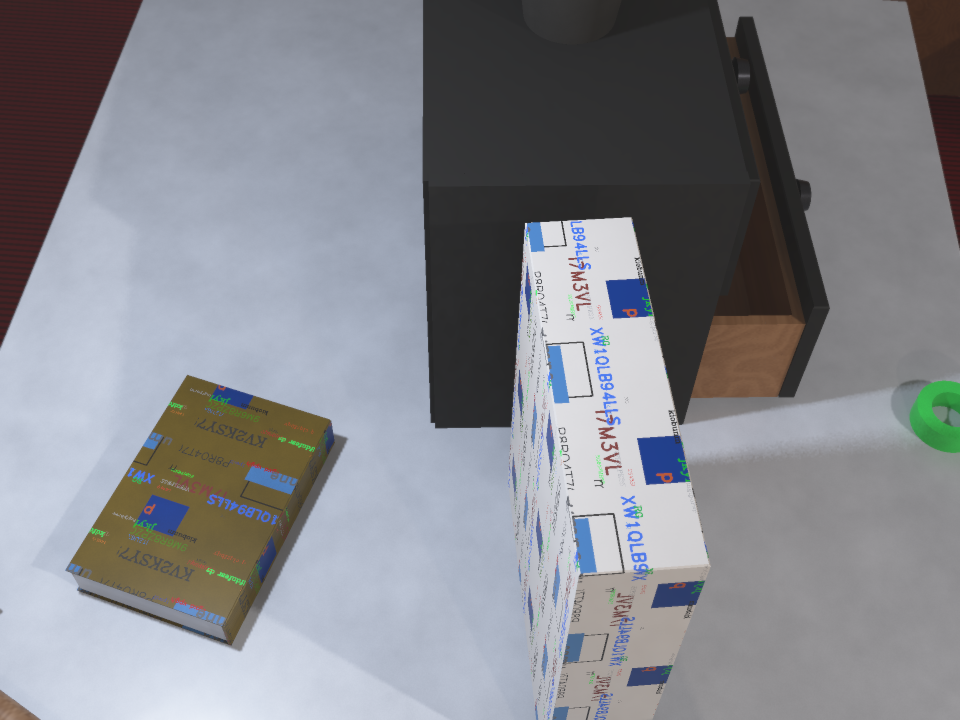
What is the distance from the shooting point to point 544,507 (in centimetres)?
63.9

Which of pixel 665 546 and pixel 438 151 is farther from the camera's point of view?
pixel 438 151

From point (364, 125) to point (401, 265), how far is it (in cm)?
17.7

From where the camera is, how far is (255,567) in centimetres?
79.2

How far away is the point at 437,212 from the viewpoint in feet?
2.318

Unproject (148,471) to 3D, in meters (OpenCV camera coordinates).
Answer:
(-0.235, 0.079, 0.833)

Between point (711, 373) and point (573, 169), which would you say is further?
point (711, 373)

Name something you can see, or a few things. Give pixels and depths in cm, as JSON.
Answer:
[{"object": "box", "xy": [598, 479], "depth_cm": 55.0}]

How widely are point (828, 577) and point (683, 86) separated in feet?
1.166

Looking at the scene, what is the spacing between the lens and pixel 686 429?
89.9 cm

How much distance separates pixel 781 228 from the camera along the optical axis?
88.8cm

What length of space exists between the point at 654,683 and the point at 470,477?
0.889 ft

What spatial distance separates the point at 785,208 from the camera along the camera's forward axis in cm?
87.8

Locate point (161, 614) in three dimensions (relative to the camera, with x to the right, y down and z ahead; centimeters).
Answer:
(-21.5, 17.2, 79.6)

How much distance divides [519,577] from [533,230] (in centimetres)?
28.5

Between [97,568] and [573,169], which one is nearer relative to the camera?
[573,169]

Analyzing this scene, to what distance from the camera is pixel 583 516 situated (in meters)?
0.538

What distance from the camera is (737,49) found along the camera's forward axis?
1.012 meters
